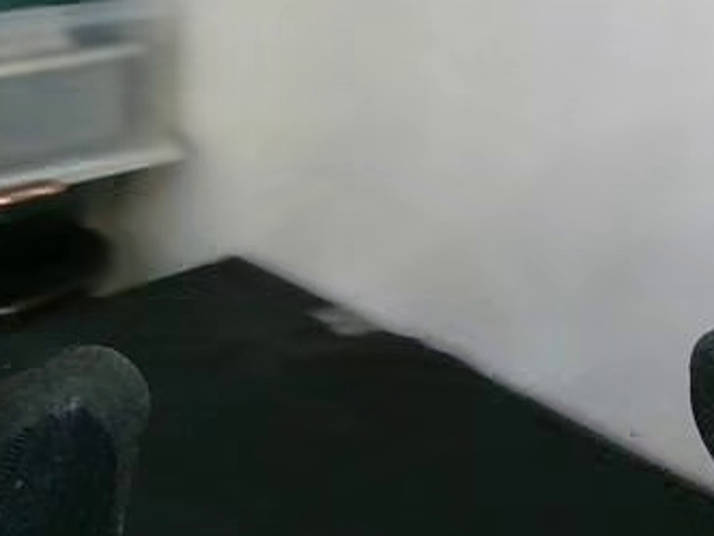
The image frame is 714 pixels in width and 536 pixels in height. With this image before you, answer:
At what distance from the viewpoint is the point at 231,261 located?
80.0 cm

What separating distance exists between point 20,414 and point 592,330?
48.2 centimetres

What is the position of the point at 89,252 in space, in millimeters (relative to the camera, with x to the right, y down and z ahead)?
(-248, -14, 813)

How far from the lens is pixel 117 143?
2.581 feet

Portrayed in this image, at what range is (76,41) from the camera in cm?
74.7

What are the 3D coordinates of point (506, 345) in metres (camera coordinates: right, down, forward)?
(0.099, 0.051, 0.578)

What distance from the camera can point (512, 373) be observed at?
577mm

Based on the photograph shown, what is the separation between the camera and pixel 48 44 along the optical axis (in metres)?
0.736

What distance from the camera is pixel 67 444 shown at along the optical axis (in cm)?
7.8

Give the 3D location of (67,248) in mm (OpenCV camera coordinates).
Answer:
(-267, -18, 811)

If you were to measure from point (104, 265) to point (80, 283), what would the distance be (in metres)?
0.030

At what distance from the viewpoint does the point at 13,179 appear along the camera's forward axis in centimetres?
72.9

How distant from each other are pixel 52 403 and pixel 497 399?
48.9cm

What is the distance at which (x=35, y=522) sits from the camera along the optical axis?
0.232 feet

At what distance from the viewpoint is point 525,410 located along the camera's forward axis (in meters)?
0.539
